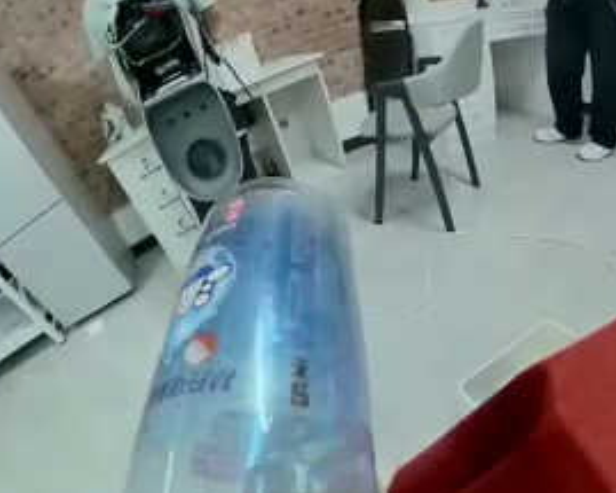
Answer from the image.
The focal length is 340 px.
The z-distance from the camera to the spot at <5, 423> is 128 centimetres.
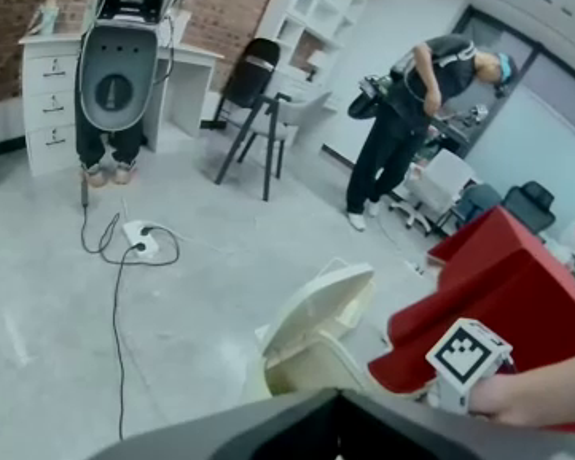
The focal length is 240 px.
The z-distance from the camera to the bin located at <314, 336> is 48 centimetres.
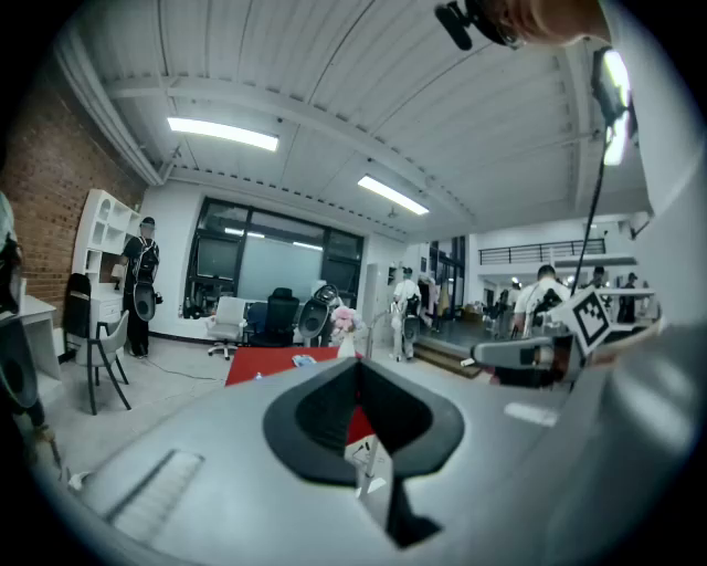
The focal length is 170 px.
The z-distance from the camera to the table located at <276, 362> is 82 centimetres.
